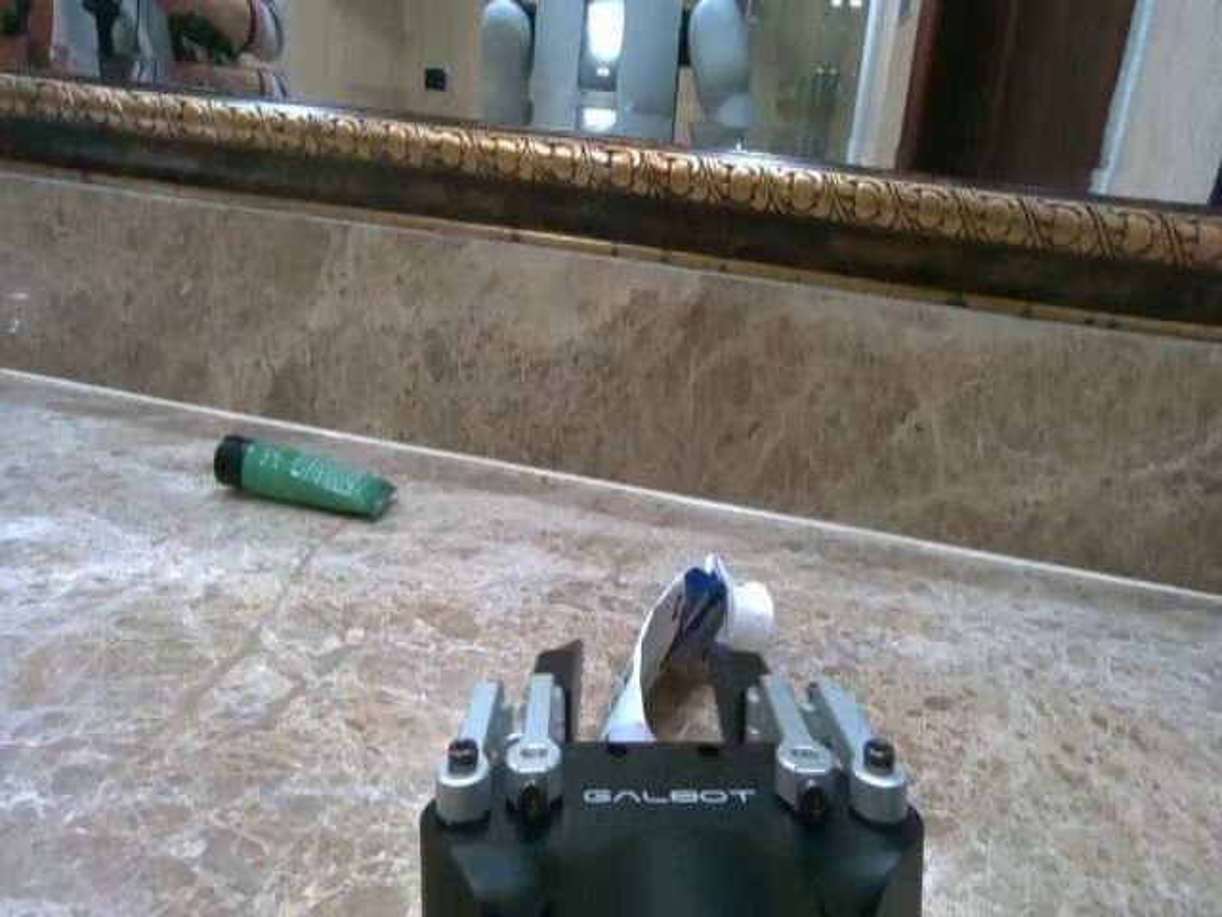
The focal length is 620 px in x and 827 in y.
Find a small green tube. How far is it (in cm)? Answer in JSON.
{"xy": [308, 476], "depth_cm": 36.7}
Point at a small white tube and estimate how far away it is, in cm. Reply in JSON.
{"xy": [673, 644], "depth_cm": 27.4}
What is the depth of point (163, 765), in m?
0.203
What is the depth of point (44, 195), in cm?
48.9
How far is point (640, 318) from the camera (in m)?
0.433
